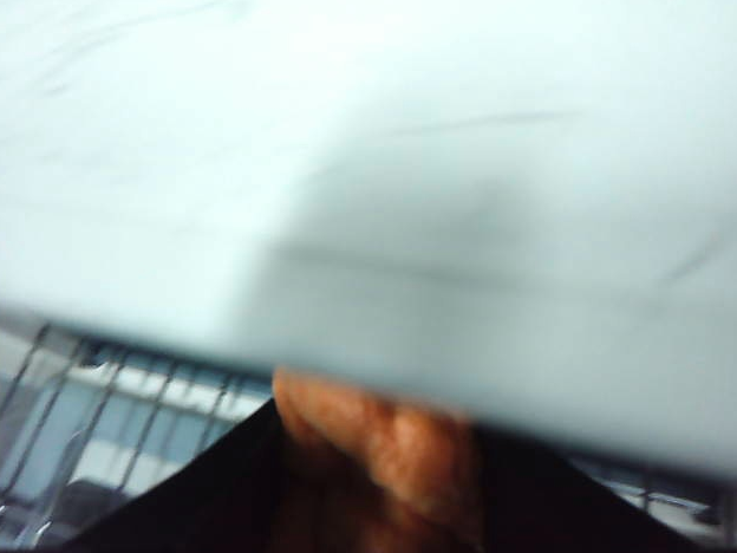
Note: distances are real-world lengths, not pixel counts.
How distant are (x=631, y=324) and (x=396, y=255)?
5.4 cm

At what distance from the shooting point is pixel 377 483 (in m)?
0.079

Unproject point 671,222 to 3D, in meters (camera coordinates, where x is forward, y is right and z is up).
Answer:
(0.092, 0.052, 0.009)

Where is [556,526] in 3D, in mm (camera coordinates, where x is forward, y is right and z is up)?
(72, 26, -34)

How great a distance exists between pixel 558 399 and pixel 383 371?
0.048 m

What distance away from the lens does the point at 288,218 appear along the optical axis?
130 millimetres

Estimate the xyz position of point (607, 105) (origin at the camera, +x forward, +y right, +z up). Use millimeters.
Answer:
(122, 55, 39)

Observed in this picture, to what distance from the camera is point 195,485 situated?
81mm

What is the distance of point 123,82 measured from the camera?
173 mm

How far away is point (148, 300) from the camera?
15.8 cm

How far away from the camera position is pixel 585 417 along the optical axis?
10.0 cm

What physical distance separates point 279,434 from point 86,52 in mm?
156

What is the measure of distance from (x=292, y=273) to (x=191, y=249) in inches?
1.16

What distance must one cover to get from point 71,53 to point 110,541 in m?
0.178

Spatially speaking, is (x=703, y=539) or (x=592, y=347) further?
(x=703, y=539)

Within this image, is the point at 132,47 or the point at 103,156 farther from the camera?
the point at 132,47

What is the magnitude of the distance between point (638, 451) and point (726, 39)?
10.3 centimetres

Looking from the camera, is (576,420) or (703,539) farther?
(703,539)

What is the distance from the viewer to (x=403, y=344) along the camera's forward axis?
11.5 centimetres

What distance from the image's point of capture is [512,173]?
0.101 metres

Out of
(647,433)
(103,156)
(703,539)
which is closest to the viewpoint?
(647,433)

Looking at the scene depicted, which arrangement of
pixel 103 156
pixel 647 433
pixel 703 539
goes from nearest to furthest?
pixel 647 433, pixel 103 156, pixel 703 539

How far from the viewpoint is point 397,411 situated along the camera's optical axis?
8.1cm
